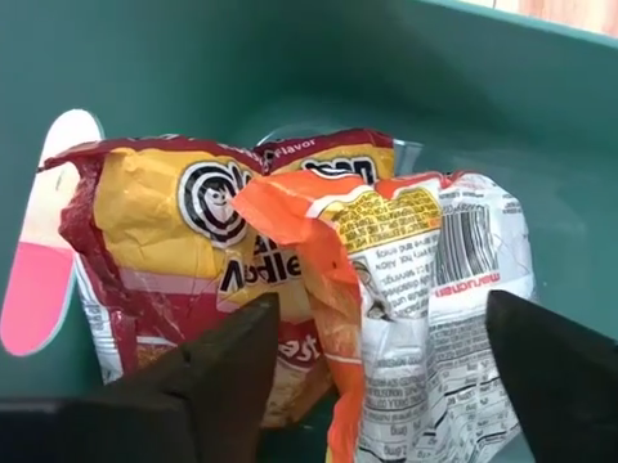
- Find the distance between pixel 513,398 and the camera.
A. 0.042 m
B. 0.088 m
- B.
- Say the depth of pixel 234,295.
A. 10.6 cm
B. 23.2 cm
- A.
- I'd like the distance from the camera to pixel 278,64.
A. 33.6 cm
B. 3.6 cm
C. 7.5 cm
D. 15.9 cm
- D.
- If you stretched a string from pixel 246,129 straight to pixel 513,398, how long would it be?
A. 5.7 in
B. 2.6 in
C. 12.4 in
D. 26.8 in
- A.
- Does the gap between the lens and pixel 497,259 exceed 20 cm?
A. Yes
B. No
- B.
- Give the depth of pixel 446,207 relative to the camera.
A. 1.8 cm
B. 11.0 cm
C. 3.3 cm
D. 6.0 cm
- B.
